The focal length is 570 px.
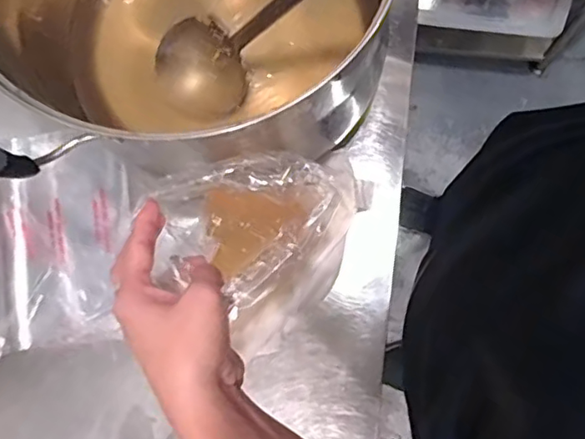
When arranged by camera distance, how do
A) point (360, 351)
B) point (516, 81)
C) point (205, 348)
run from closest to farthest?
point (205, 348)
point (360, 351)
point (516, 81)

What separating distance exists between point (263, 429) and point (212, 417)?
0.033m

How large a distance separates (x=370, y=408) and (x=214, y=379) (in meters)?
0.281

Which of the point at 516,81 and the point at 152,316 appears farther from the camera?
the point at 516,81

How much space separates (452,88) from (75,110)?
101.2 cm

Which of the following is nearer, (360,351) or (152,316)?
(152,316)

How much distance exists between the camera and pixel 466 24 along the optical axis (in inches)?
43.95

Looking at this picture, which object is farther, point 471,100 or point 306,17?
point 471,100

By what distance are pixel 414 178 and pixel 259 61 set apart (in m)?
0.799

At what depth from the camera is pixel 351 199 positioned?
1.870ft

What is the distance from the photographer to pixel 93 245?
61.7 centimetres

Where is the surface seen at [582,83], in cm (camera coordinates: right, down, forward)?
(73.8, -34.5, 133.4)

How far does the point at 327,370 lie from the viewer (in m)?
0.584

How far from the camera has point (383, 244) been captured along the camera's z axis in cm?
59.0

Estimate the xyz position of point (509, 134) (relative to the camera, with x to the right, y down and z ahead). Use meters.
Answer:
(0.170, -0.066, 0.422)

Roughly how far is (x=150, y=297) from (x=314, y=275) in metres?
0.213

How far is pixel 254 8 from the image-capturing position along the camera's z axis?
0.651 meters

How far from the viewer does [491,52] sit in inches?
51.16

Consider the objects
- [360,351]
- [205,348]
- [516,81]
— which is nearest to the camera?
[205,348]

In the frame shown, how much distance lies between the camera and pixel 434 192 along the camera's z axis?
1.329m

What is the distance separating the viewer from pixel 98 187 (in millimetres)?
619

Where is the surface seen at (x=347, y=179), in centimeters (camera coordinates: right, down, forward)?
(5.7, -4.2, 56.9)
